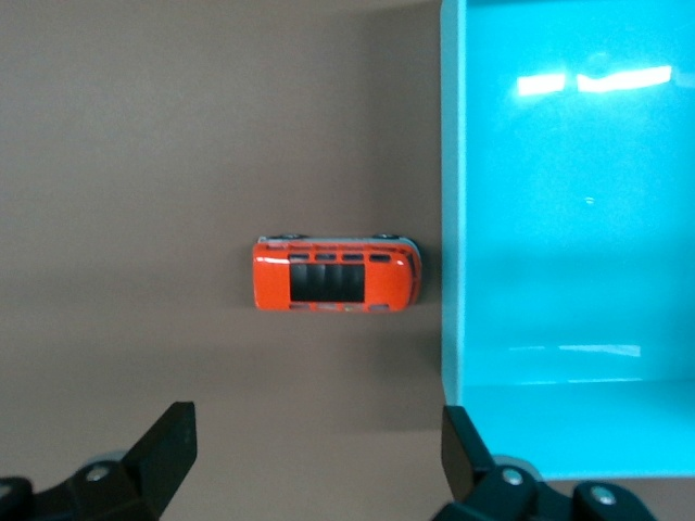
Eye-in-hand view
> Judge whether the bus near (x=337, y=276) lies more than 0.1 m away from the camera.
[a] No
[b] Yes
[b] Yes
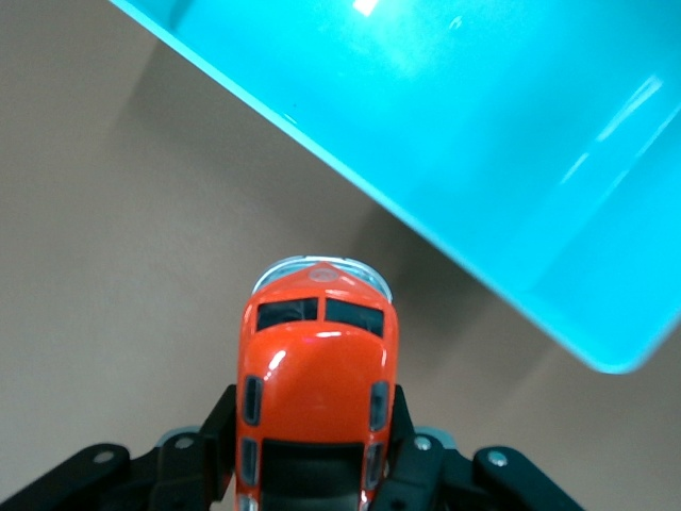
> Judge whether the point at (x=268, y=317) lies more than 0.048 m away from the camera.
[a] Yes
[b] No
[a] Yes
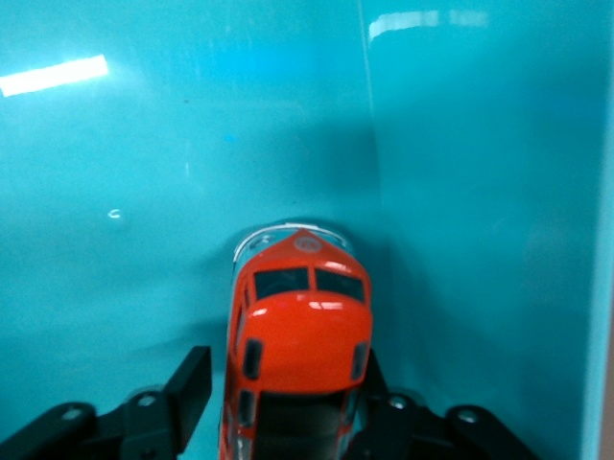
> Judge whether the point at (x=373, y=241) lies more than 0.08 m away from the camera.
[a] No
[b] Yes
[b] Yes
